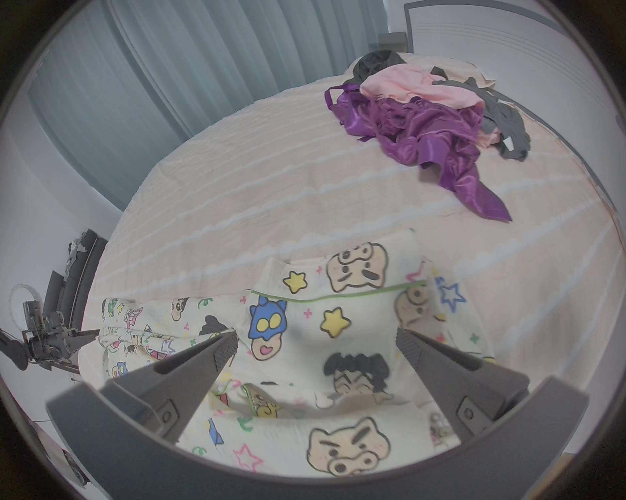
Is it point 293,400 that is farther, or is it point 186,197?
point 186,197

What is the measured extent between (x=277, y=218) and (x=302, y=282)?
96 mm

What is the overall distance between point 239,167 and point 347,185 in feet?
0.81

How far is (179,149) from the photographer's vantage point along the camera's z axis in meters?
0.78

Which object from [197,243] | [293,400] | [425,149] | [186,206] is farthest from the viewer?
[186,206]

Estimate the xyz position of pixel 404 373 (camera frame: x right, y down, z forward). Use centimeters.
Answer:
(7.0, 9.4, 10.1)

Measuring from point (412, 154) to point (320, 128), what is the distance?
0.22 meters

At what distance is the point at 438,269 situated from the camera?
0.13m

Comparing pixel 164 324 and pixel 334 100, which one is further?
pixel 334 100

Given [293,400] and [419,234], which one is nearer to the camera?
[293,400]

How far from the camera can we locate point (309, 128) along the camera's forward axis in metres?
0.33

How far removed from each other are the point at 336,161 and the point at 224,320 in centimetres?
26.1

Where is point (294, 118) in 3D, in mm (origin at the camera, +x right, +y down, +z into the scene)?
(-51, -373, 399)

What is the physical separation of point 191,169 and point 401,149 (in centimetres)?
59.8

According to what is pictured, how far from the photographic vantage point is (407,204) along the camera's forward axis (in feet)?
0.56

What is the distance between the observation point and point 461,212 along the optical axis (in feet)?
0.49

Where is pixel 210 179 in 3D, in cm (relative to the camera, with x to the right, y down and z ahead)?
(-24.2, -16.9, 34.5)

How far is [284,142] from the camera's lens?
1.068ft

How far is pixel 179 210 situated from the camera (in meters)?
0.32

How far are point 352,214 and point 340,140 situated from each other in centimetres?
18.3

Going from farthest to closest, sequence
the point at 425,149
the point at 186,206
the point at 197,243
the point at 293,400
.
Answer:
the point at 186,206, the point at 197,243, the point at 425,149, the point at 293,400

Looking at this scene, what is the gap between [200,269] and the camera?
8.21 inches

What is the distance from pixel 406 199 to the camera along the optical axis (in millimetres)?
175
